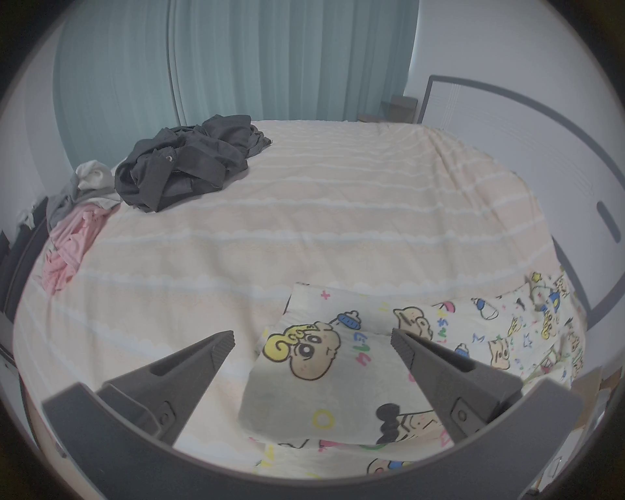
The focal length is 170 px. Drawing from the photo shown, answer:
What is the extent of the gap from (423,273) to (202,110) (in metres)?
1.54

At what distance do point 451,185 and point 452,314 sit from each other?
0.38 m

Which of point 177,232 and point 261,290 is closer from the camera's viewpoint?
point 261,290

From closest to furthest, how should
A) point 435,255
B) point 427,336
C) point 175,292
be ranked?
point 427,336 < point 175,292 < point 435,255

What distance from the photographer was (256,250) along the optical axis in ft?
0.64

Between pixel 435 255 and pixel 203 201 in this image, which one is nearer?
pixel 435 255

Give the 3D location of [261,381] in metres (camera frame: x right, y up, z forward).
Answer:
(-0.028, -0.074, 0.078)

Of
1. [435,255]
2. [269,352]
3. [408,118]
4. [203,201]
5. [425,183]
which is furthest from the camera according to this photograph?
[408,118]

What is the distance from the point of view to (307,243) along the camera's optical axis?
0.20m

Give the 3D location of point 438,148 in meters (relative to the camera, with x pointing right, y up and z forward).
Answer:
(0.418, 0.334, 0.421)

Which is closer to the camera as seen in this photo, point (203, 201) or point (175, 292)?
point (175, 292)

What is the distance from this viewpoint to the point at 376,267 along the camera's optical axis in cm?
18.5

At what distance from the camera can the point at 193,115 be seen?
0.86 metres

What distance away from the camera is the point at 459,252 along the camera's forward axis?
203mm

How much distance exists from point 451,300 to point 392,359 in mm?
111

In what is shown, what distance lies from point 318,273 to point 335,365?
0.317ft

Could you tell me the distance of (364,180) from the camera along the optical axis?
0.33 metres

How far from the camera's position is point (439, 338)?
11.8 centimetres

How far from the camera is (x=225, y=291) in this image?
0.16m

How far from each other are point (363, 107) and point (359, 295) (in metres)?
1.60

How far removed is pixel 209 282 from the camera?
0.16 metres

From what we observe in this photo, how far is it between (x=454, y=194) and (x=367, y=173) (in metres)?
0.22

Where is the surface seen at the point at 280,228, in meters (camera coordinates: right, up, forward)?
(-0.041, 0.028, 0.221)
